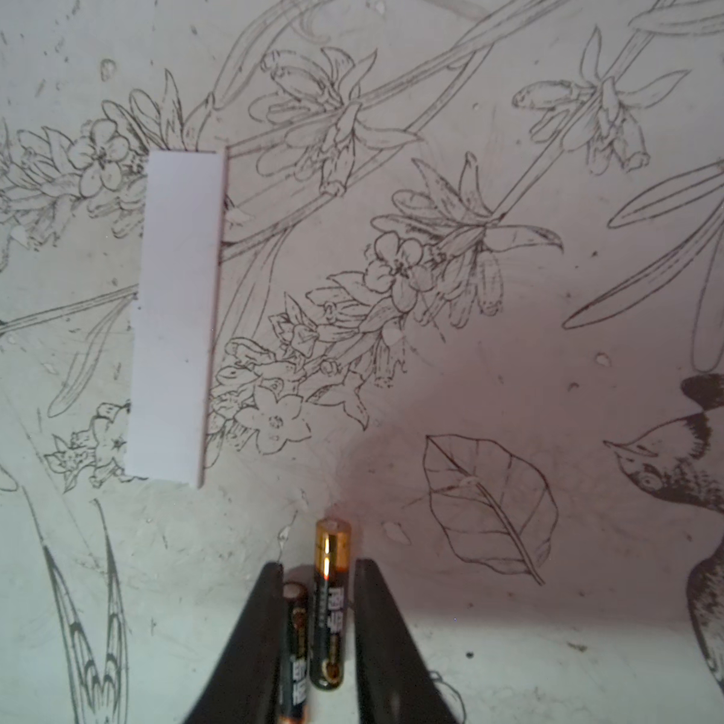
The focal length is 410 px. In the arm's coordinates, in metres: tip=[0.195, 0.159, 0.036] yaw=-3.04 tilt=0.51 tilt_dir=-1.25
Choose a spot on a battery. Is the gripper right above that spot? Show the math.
Battery: at (333, 531)
Where the gripper would land: (329, 547)
Offset right in the picture: about 0.000 m
Offset up in the picture: about 0.004 m
Picture right, in the arm's axes = (cos(yaw), sin(yaw)) = (cos(-3.04), sin(-3.04)) = (-0.995, -0.101)
Picture up, in the arm's axes = (-sin(yaw), cos(yaw)) = (0.101, -0.995)
Move = offset right * picture right + offset up * picture up = 0.000 * (-0.995, -0.101) + 0.004 * (0.101, -0.995) = (0.000, -0.004) m
Target = tip + move = (0.195, 0.159) + (0.000, -0.004) = (0.195, 0.155) m
Distance to move = sqrt(0.000^2 + (-0.004)^2) = 0.004 m
Lined up (within 0.02 m)? 0.004 < 0.02, so yes
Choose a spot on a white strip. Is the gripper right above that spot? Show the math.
White strip: at (172, 318)
Where the gripper would land: (329, 547)
Offset right in the picture: about -0.050 m
Offset up in the picture: about 0.062 m
Picture right, in the arm's axes = (cos(yaw), sin(yaw)) = (cos(-3.04), sin(-3.04)) = (-0.995, -0.101)
Picture up, in the arm's axes = (-sin(yaw), cos(yaw)) = (0.101, -0.995)
Move = offset right * picture right + offset up * picture up = -0.050 * (-0.995, -0.101) + 0.062 * (0.101, -0.995) = (0.056, -0.057) m
Target = tip + move = (0.195, 0.159) + (0.056, -0.057) = (0.251, 0.102) m
Distance to move = sqrt(0.056^2 + (-0.057)^2) = 0.080 m
Lined up (within 0.02 m)? 0.080 >= 0.02, so no
